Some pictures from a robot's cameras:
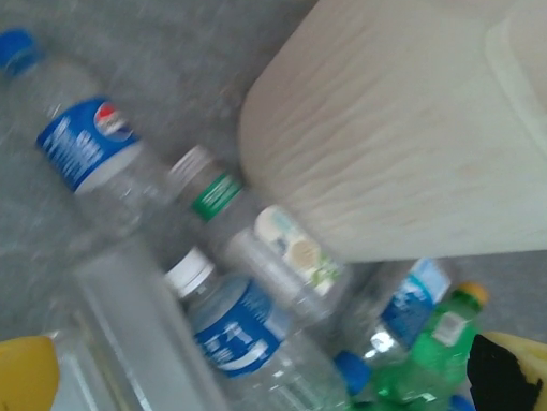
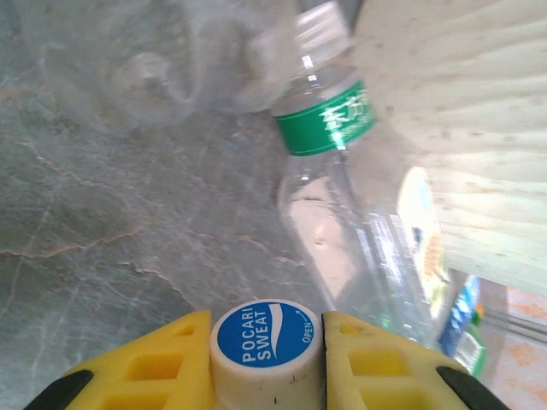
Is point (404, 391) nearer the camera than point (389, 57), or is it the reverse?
point (404, 391)
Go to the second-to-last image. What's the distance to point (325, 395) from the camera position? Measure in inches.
about 12.0 inches
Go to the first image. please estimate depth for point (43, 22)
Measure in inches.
about 12.7 inches
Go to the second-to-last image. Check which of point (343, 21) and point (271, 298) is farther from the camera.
point (271, 298)
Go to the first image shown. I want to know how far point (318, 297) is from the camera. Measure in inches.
about 12.5 inches
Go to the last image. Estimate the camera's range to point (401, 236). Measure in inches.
about 5.4 inches
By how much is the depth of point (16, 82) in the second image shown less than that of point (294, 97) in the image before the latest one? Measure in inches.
8.0 inches
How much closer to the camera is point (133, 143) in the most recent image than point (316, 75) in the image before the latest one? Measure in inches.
6.1 inches
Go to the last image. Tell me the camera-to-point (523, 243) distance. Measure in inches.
about 6.0 inches
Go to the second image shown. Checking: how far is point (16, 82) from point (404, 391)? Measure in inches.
about 4.6 inches
